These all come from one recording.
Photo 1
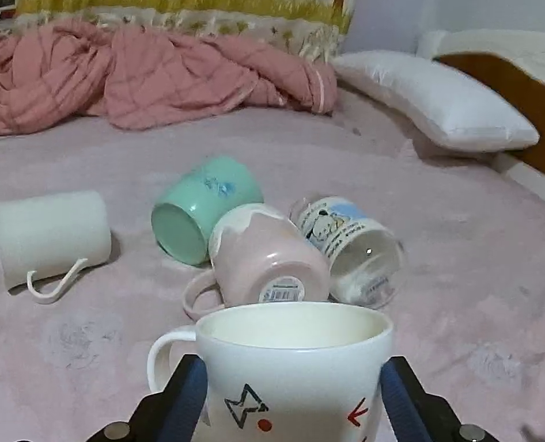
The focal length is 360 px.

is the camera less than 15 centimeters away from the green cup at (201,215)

No

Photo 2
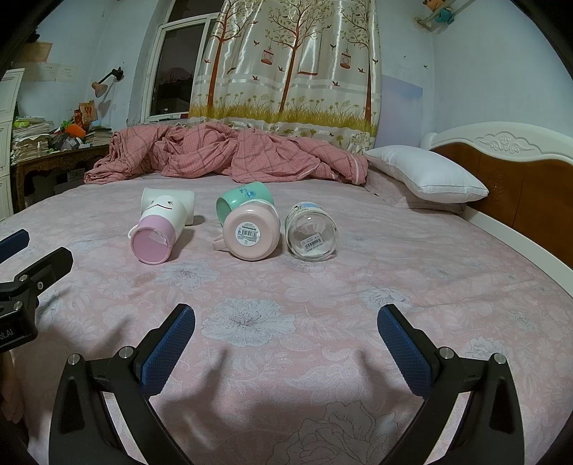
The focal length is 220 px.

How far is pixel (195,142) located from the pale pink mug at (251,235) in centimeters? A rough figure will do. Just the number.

91

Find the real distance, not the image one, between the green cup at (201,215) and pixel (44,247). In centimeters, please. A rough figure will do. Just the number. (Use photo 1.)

15

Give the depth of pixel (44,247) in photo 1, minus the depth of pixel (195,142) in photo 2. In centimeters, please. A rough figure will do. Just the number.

-70

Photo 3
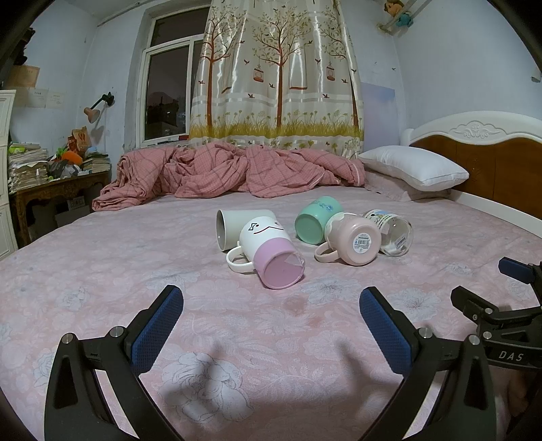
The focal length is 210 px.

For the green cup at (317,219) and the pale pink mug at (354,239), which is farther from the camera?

green cup

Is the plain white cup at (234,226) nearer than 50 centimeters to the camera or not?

Yes

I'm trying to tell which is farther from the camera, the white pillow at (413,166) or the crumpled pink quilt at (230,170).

crumpled pink quilt

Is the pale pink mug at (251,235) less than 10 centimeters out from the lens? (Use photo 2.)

No

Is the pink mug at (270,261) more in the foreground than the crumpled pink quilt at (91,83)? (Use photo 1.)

Yes

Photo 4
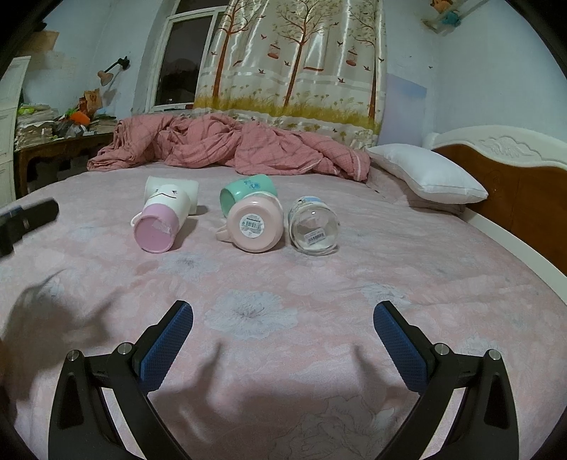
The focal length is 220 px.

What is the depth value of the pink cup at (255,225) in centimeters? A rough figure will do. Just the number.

30

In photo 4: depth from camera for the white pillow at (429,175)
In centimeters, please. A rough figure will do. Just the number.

65

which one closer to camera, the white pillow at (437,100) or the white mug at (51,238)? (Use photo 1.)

white mug

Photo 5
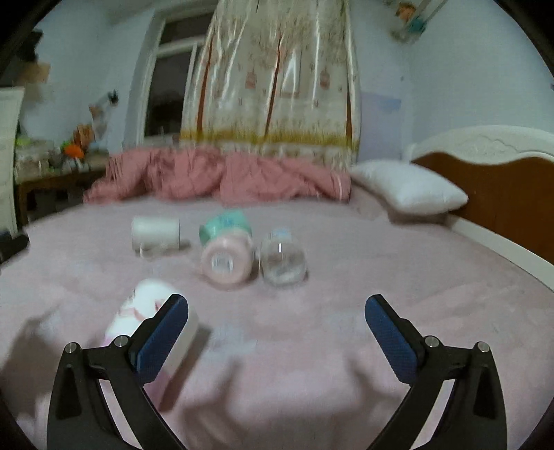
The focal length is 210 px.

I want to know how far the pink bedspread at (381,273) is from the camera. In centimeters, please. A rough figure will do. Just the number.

38

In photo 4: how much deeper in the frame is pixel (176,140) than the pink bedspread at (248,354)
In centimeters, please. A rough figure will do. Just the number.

82

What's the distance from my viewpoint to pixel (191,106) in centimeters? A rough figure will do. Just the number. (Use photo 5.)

117

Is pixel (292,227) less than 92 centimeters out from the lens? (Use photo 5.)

Yes

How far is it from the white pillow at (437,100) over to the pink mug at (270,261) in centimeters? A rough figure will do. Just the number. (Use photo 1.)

74

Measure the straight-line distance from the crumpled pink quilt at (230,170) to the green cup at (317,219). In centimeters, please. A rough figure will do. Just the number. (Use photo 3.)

73

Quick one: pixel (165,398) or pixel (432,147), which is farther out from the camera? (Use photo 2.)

pixel (432,147)

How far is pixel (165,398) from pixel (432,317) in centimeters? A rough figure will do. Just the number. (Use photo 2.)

27

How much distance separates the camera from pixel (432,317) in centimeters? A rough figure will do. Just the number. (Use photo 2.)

20

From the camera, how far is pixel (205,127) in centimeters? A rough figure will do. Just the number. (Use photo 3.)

121

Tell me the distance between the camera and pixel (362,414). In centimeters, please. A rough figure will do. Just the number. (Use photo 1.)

10

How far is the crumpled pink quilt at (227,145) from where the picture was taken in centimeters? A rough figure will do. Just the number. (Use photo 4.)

97

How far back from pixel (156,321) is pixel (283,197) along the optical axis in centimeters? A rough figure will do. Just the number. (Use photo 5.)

100

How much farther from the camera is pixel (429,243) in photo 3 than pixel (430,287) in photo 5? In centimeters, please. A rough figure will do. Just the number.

6

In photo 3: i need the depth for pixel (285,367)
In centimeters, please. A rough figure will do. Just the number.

14

